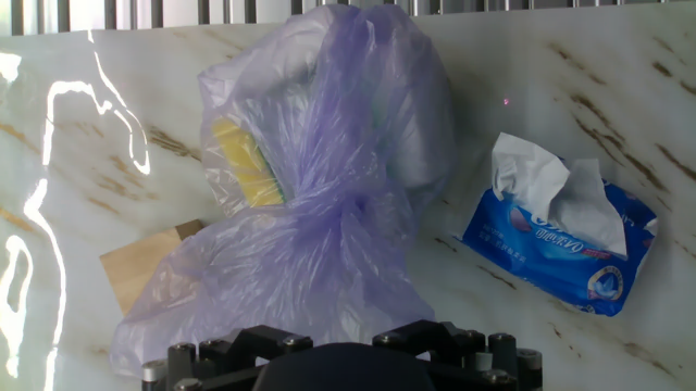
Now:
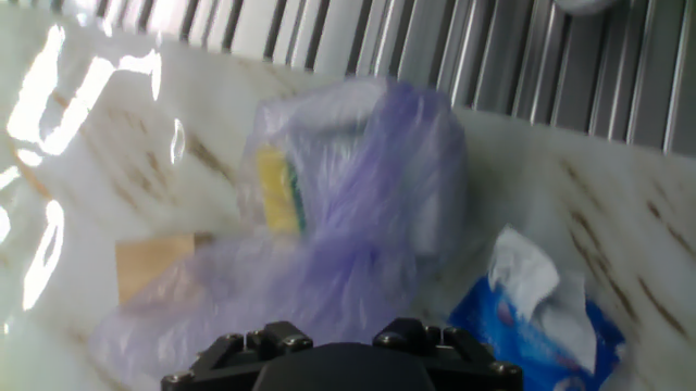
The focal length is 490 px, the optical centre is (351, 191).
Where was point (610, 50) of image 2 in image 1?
out of view
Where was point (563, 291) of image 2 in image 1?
[578, 182]
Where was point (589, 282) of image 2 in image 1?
[605, 165]
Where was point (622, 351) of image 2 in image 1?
[654, 225]
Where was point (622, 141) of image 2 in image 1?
[612, 4]
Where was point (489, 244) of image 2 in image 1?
[488, 155]
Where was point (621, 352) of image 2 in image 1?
[653, 226]
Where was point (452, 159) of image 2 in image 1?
[422, 76]
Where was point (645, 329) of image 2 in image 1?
[675, 198]
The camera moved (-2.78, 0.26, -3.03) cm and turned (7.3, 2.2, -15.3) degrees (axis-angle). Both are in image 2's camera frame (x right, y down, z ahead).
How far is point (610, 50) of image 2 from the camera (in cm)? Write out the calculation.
Same point in image 1: out of view, so can't triangulate
Estimated depth ≈ 48.6 cm
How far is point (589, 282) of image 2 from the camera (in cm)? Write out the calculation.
Same point in image 1: (605, 165)
Lens distortion: small
Without the rotation = (605, 165) rotated by (-7.3, -2.2, 15.3) degrees = (574, 292)
Disparity in x = 574 − 589 = -15 px
Pixels from centre = 574 − 351 = 223 px
Depth = (focal length × move right − pixels from centre × move ahead) ÷ disparity = (490 × (-2.78) − 223 × (-3.03)) ÷ (-15) = (-1362.2 − (-675.69)) ÷ (-15) = -686.51 ÷ (-15) = 45.8 cm
